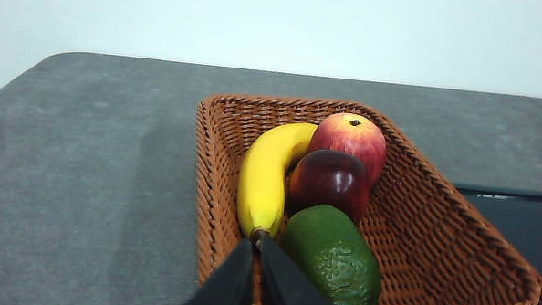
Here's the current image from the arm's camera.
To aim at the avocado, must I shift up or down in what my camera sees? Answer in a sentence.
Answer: To be aimed dead at the avocado, I should move in my camera view down.
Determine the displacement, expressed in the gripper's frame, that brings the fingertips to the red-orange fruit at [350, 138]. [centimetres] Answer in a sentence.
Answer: The gripper should go 7.9 cm to the right, 4.3 cm down and 23.2 cm forward.
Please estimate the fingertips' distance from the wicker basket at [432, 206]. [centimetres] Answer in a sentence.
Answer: The Euclidean distance from the gripper fingertips to the wicker basket is 23.8 cm.
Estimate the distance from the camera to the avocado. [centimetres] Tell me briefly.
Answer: The avocado lies at roughly 23.5 cm from the camera.
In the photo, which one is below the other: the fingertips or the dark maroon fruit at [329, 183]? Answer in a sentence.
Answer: The fingertips appear below the dark maroon fruit at [329, 183] in the photo.
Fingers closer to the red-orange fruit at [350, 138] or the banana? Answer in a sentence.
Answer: Relative to the fingertips, the closer of the banana and the red-orange fruit at [350, 138] is the banana.
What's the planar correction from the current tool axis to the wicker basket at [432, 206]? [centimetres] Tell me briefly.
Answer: Move 13.4 cm to the right and 8.1 cm down.
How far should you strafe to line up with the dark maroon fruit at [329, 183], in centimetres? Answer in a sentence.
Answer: Compared with the fingertips, the dark maroon fruit at [329, 183] sits off to the side by 5.4 cm to the right.
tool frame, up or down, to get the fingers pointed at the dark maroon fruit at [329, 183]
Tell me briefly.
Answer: You'd move down.
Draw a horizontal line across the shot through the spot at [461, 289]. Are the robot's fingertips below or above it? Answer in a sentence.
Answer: The robot's fingertips appear above the spot at [461, 289] in the shot.
